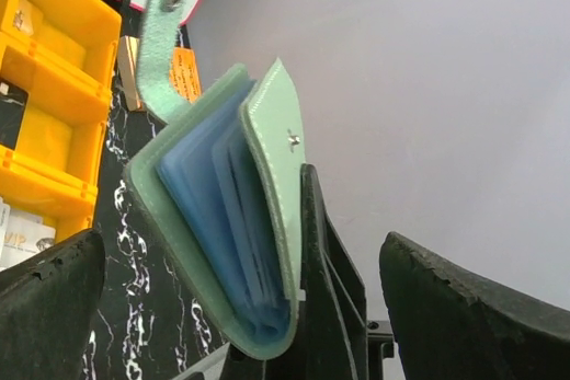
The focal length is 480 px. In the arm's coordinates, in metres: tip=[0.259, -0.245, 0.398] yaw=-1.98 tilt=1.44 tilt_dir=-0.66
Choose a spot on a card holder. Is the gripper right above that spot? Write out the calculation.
Card holder: at (230, 197)
Going straight down, the gripper lands at: (240, 235)
Offset right in the picture: about -0.021 m
Offset up in the picture: about 0.004 m
Picture right, in the arm's axes = (cos(yaw), sin(yaw)) = (cos(-1.98), sin(-1.98)) = (-0.398, -0.917)
Picture up, in the arm's axes = (-sin(yaw), cos(yaw)) = (0.917, -0.398)
Move = offset right * picture right + offset up * picture up = -0.021 * (-0.398, -0.917) + 0.004 * (0.917, -0.398) = (0.012, 0.018) m
New position = tip + move = (0.259, -0.245) + (0.012, 0.018) = (0.271, -0.227) m
Length of the move = sqrt(0.012^2 + 0.018^2) = 0.022 m
Lined up (within 0.02 m)? 0.022 >= 0.02, so no
